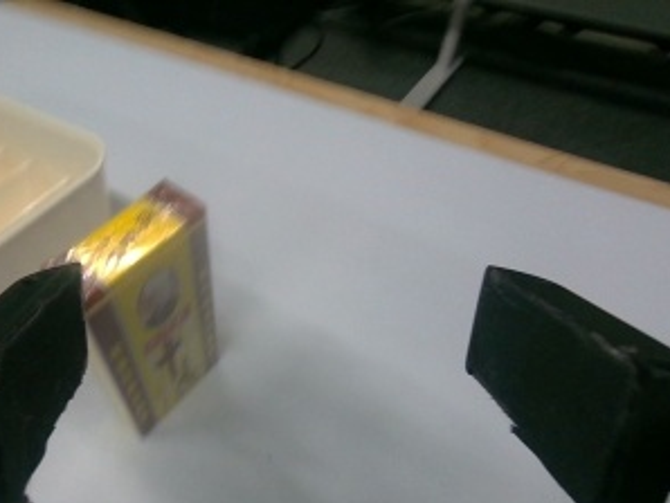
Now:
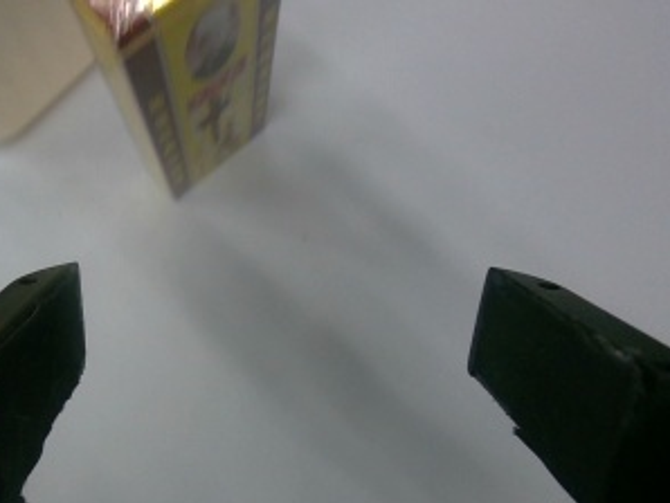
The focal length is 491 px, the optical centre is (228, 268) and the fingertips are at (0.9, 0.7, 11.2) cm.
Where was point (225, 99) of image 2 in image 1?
[177, 341]
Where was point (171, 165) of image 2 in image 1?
[136, 403]
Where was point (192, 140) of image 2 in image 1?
[152, 378]
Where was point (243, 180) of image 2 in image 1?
[205, 408]
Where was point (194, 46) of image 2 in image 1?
[143, 303]
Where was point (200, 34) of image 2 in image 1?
[148, 294]
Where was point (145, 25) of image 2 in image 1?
[99, 294]
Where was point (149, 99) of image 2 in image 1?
[110, 349]
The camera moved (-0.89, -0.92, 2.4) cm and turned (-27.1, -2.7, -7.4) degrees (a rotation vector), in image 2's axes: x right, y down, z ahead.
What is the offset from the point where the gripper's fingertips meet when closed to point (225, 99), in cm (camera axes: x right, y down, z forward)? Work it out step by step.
Same point in image 1: (177, 341)
Lens distortion: small
Corrected for the turn = (177, 341) rotated by (27.1, 2.7, 7.4) degrees = (205, 97)
Disparity in x = 205 - 225 = -20 px
Pixels from centre = 205 - 228 = -23 px
Depth = (focal length × move right - pixels from centre × move ahead) / disparity = (491 × (-0.89) - (-23) × 2.4) / (-20) = (-436.99 - (-55.2)) / (-20) = -381.79 / (-20) = 19.1 cm
Right of the camera = (x - centre x) × depth / focal length = (225 - 228) × 19.1 / 491 = -0.1 cm
Down from the camera = (y - centre y) × depth / focal length = (99 - 268) × 19.1 / 491 = -6.6 cm
Offset = (right, down, depth) - fingertips = (-0.1, -6.6, 19.1) - (0.9, 0.7, 11.2) = (-1.0, -7.3, 7.9) cm
Would closing now pinch that exact spot? no
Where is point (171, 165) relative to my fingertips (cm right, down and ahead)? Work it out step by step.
Same point in image 1: (136, 403)
Lens distortion: small, but the shift is too small to rely on once the turn is undone
Estimated depth ≈ 20.2 cm
Right of the camera = (x - centre x) × depth / focal length = (171 - 228) × 20.2 / 491 = -2.3 cm
Down from the camera = (y - centre y) × depth / focal length = (165 - 268) × 20.2 / 491 = -4.2 cm
Offset = (right, down, depth) - fingertips = (-2.3, -4.2, 20.2) - (0.9, 0.7, 11.2) = (-3.2, -4.9, 9.0) cm
Would closing now pinch that exact spot? no
